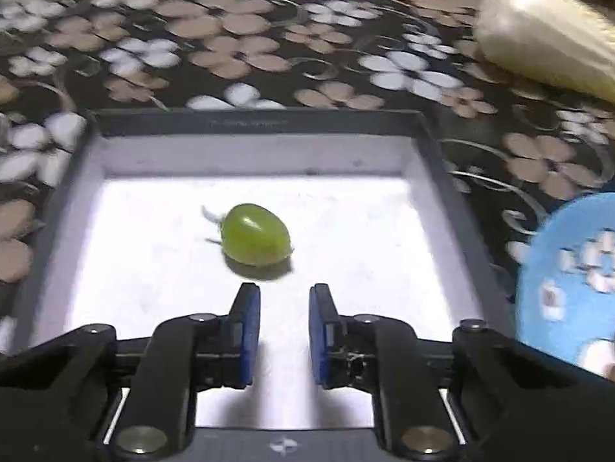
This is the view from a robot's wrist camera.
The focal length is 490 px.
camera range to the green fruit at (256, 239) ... 20.6 cm.
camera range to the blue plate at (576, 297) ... 21.0 cm.
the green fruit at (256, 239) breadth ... 3.0 cm.
